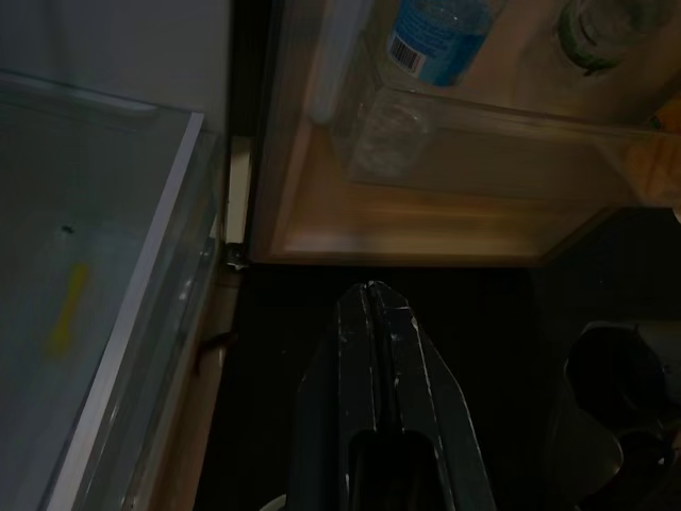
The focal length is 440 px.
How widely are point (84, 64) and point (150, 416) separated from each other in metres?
0.289

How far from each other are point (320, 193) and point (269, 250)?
0.111 metres

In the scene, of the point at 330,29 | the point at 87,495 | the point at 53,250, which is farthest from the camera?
the point at 53,250

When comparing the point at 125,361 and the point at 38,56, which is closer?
the point at 125,361

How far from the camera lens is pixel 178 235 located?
32.4 centimetres

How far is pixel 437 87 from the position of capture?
280mm

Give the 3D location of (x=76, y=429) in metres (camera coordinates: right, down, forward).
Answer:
(-0.144, 0.093, 0.222)

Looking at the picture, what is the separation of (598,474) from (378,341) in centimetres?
38.7

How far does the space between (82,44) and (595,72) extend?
418mm

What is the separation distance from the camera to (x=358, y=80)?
11.67 inches

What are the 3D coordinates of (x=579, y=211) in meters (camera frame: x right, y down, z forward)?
(0.320, -0.058, 0.593)

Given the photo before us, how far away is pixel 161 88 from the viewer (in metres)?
0.359

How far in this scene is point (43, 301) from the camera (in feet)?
1.423

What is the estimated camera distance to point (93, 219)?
1.543 feet

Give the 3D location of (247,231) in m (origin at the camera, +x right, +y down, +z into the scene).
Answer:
(-0.123, -0.026, 0.521)

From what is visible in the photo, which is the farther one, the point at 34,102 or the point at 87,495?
the point at 34,102

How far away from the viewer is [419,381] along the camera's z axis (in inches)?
2.82

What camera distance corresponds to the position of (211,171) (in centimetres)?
39.9

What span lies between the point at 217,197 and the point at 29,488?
31.3 centimetres

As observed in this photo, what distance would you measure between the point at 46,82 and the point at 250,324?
338mm

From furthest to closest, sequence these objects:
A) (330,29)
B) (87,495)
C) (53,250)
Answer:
(53,250)
(330,29)
(87,495)

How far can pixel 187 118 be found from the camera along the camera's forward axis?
1.240 feet

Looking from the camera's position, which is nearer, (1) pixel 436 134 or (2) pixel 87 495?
(2) pixel 87 495
